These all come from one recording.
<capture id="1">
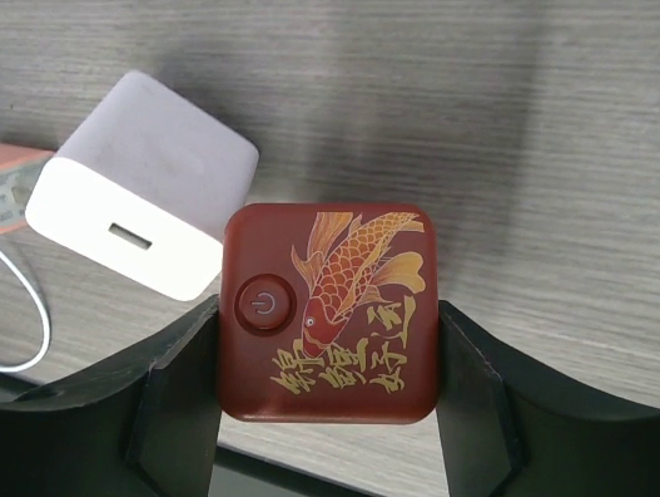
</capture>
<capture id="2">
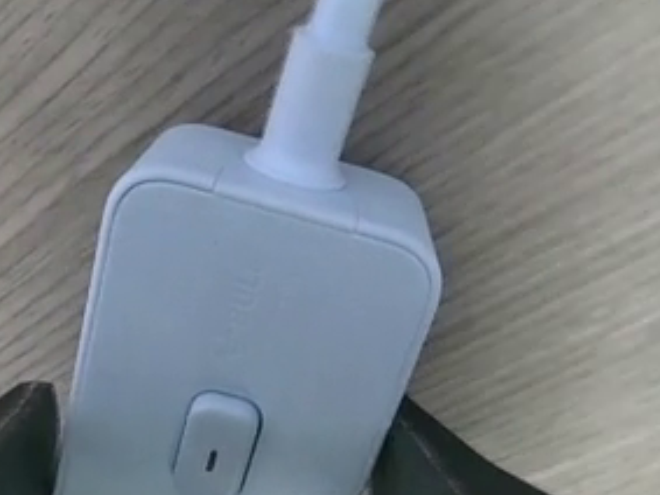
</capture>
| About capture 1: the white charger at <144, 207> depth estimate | 5.3 inches |
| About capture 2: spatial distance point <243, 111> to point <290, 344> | 1.5 inches |
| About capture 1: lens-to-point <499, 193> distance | 6.2 inches |
